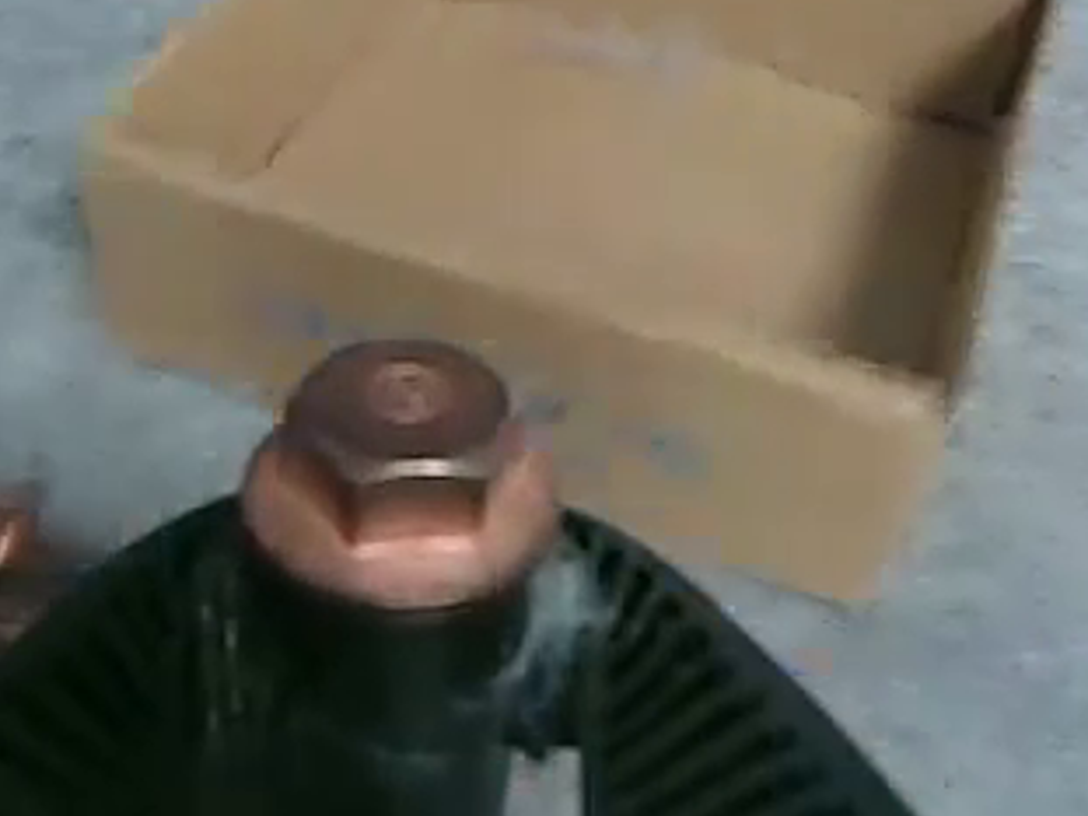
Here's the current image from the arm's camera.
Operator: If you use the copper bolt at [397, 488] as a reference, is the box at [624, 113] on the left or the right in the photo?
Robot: right
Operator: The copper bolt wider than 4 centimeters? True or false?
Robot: false
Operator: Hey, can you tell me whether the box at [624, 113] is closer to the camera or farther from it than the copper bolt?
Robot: farther
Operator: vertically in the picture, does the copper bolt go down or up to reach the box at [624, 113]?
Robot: up
